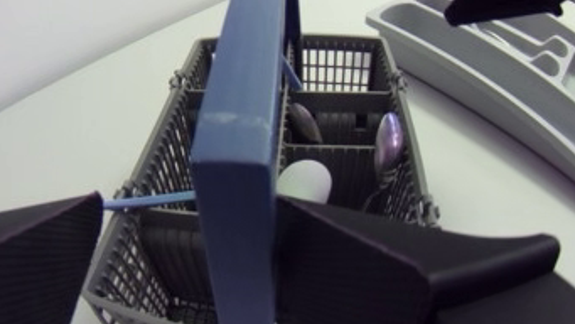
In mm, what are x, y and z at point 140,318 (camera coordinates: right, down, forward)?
(-55, 66, 139)

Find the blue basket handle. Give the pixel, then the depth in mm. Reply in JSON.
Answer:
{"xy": [245, 169], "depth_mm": 74}

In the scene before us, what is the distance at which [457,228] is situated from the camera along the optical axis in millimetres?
298

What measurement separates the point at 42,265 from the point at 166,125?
161 millimetres

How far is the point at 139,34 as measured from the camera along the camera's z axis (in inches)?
21.38

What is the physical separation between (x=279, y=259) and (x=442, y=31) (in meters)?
0.437

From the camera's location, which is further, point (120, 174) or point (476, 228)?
point (120, 174)

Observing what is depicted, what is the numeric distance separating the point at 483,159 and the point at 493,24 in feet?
0.881

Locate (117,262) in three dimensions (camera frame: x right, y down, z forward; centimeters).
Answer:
(-7.7, 4.9, 16.3)

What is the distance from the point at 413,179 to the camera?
18.9 centimetres

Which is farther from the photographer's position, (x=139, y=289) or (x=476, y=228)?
(x=476, y=228)

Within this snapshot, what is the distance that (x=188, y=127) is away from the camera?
253 millimetres

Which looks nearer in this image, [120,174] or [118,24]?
[120,174]

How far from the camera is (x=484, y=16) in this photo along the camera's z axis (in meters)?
0.200

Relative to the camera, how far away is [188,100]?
0.815 ft

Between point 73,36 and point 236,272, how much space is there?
50.9 centimetres

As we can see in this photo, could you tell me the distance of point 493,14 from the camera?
0.195 metres

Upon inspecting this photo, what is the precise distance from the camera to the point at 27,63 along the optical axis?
42.9cm
